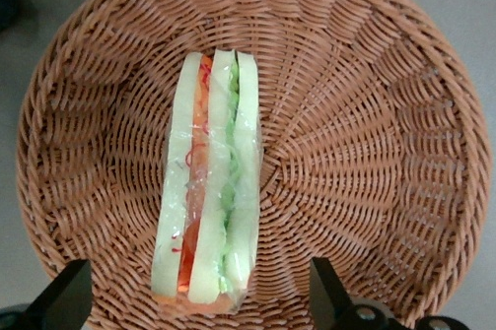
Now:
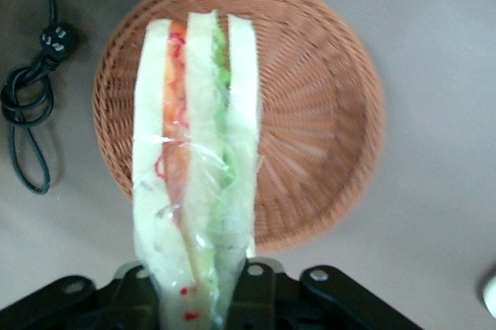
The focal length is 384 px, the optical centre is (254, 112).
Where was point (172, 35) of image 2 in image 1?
moved
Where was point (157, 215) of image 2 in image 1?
moved
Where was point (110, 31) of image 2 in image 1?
[75, 7]
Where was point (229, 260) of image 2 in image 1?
moved
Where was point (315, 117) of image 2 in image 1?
[363, 190]
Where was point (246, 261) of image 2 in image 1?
on the gripper
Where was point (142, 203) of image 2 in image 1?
moved
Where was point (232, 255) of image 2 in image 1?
moved
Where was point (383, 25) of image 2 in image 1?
[478, 75]
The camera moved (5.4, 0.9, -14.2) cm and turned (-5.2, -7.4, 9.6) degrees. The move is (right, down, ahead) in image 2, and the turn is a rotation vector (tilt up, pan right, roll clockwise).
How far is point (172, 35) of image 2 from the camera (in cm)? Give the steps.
In image 1: it moved, so can't triangulate
Estimated depth ≈ 14.4 cm
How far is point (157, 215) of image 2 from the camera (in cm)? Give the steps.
In image 1: it moved, so can't triangulate
Estimated depth ≈ 11.7 cm
